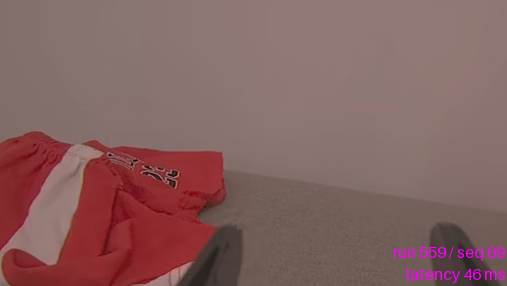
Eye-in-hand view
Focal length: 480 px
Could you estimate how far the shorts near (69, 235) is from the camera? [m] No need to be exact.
I'd estimate 0.33 m.

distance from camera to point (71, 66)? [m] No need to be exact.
I'd estimate 0.70 m.

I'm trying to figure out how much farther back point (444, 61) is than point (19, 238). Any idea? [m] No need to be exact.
My estimate is 0.25 m.

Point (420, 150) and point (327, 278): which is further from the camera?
Point (420, 150), I'd say.

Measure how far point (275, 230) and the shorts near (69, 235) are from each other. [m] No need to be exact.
About 0.15 m apart.

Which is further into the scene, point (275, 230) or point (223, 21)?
Point (223, 21) is the more distant one.

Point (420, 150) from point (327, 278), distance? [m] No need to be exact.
Just about 0.36 m.

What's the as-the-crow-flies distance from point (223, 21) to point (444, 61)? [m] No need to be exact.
Close to 0.28 m.

